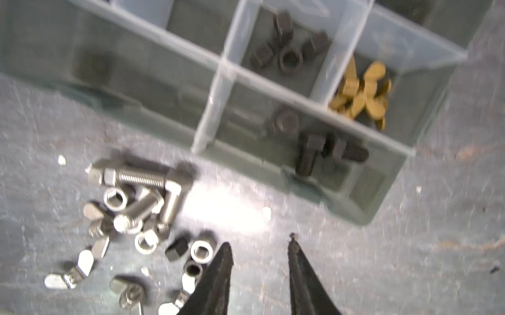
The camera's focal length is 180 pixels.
Measured sideways from the fingers, the position of the black nut seen at (x=316, y=44) is 4.9 cm right.
The up/down offset of the black nut seen at (x=316, y=44) from the tool axis, in the gripper's frame, is 9.5 cm up.
Along the tool axis, the black nut seen at (x=316, y=44) sits beyond the tool tip by 10.5 cm.
